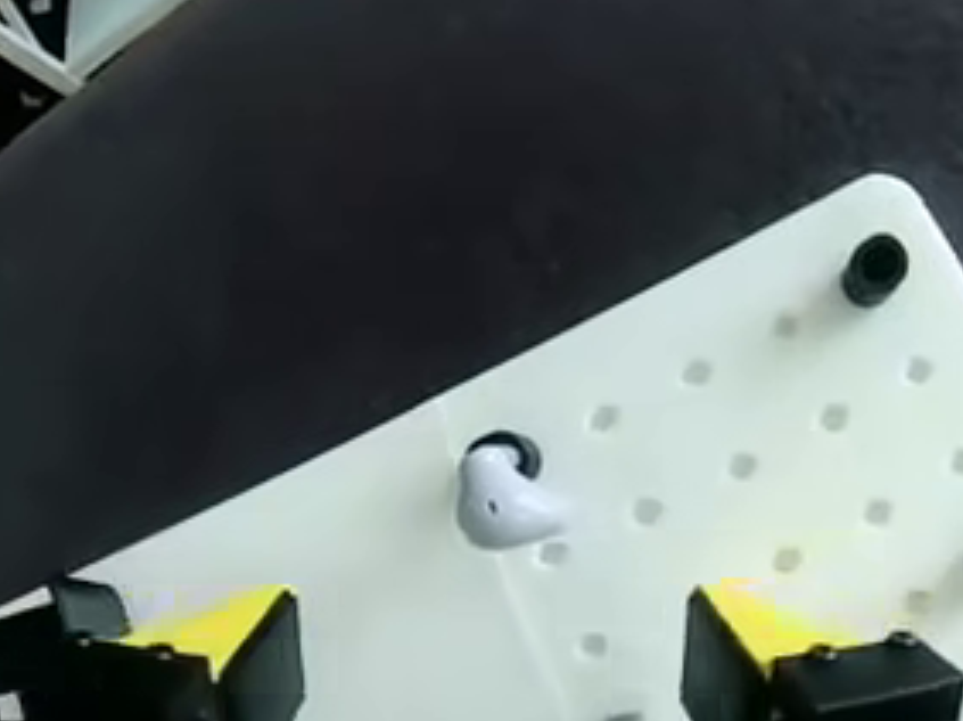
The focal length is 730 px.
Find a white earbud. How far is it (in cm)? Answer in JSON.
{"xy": [507, 510], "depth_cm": 11.0}
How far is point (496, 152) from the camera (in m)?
0.169
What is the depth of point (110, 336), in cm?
19.4
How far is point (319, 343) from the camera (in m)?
0.171
